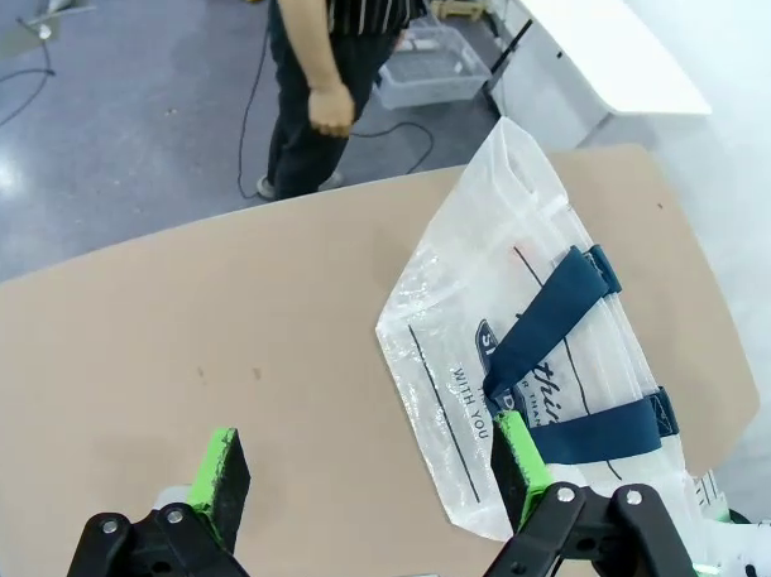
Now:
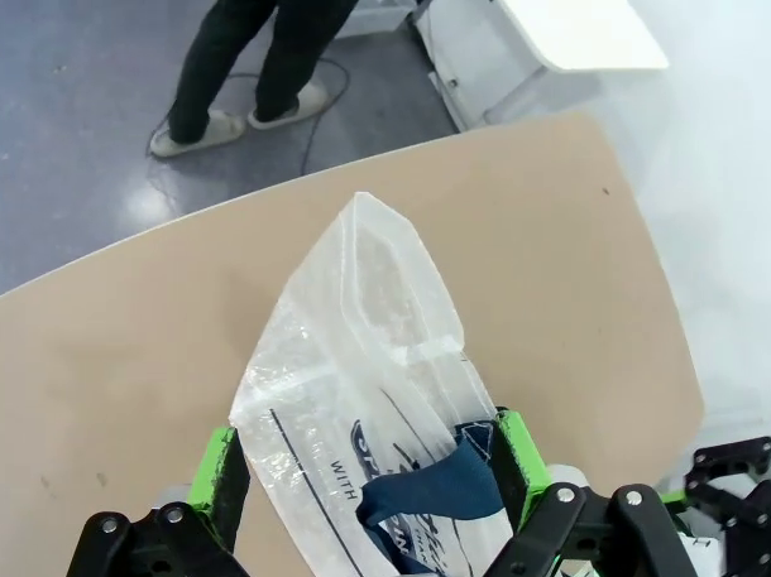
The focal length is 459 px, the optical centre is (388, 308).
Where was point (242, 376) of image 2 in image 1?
[382, 304]
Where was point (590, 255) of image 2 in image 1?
[650, 253]
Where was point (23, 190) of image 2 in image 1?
[134, 212]
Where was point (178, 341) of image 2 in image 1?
[333, 272]
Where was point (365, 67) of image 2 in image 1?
[447, 131]
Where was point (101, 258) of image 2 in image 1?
[273, 207]
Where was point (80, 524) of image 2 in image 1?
[223, 412]
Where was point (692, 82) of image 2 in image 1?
[733, 126]
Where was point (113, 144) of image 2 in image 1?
[221, 182]
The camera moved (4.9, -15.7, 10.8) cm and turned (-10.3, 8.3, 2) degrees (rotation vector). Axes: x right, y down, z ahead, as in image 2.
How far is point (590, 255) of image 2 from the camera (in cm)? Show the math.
In image 1: (650, 253)
Lens distortion: too large to triangulate
Depth by eye ≈ 60.2 cm
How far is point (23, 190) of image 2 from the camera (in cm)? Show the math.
In image 1: (134, 212)
Lens distortion: too large to triangulate
Depth by eye ≈ 102.6 cm
